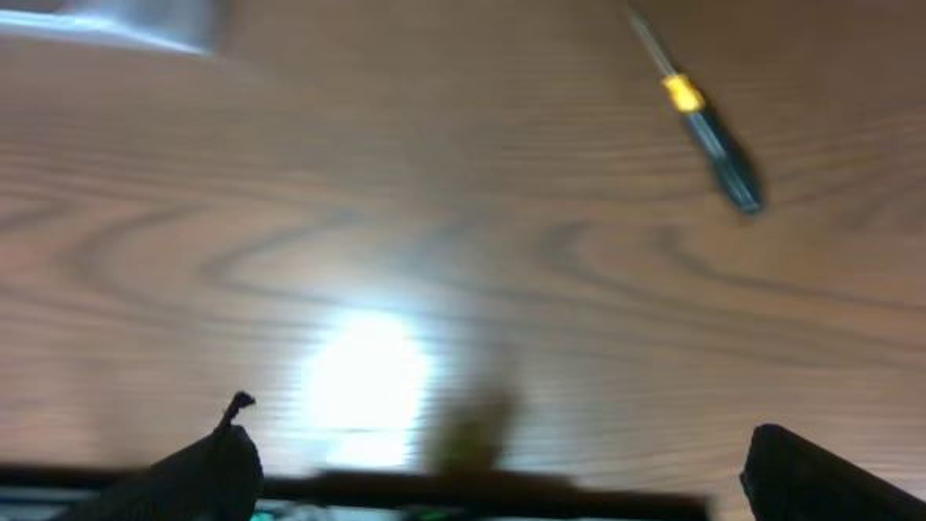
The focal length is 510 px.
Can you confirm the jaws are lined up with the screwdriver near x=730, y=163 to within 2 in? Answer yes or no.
No.
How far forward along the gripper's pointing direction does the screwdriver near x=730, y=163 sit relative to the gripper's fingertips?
9 in ahead.
